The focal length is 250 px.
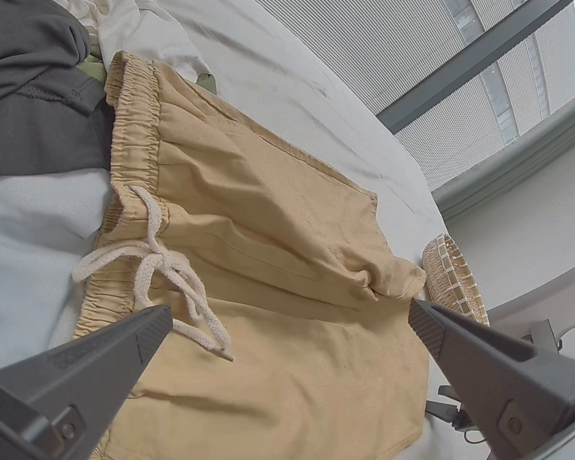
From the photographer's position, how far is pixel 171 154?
0.473ft

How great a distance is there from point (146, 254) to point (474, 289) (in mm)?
787

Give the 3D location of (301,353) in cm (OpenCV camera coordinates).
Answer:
(1.3, 11.5, 22.6)

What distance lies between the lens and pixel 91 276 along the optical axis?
0.128m

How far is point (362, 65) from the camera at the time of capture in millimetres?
1081

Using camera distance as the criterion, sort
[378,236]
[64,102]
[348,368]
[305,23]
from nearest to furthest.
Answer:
[64,102]
[348,368]
[378,236]
[305,23]

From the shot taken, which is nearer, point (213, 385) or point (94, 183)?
point (94, 183)

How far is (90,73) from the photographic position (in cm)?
14.4

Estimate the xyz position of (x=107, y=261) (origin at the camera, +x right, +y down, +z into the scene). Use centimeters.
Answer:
(-9.7, 2.1, 12.0)

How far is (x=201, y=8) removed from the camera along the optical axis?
0.345m

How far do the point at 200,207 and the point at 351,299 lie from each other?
186 mm

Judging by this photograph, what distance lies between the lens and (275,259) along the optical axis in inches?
7.61

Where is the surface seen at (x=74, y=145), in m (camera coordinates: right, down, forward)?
(-0.132, -0.046, 0.119)

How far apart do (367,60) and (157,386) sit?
4.636 ft

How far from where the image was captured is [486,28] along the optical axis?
0.848 metres

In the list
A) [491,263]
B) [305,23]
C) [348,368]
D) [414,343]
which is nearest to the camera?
[348,368]

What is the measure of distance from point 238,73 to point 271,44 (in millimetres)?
254

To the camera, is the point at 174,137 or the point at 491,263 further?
the point at 491,263

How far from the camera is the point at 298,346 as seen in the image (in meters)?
0.226

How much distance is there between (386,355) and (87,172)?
0.374m

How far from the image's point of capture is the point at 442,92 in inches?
42.26

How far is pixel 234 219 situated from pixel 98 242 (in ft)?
0.294

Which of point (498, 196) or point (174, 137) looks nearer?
point (174, 137)
